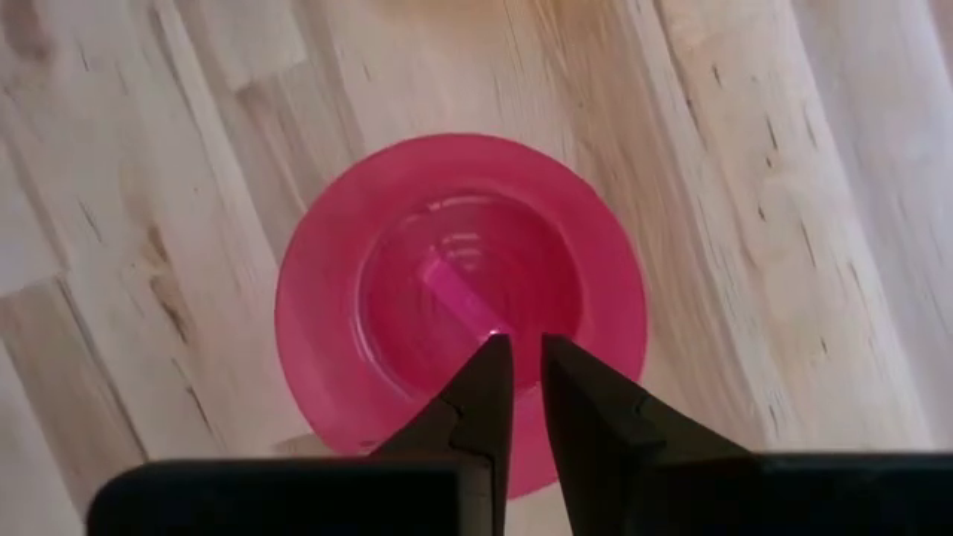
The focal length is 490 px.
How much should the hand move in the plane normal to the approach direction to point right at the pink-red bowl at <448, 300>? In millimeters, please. left 28 millimeters, down 27 millimeters
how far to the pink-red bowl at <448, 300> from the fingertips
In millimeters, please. 98 millimeters
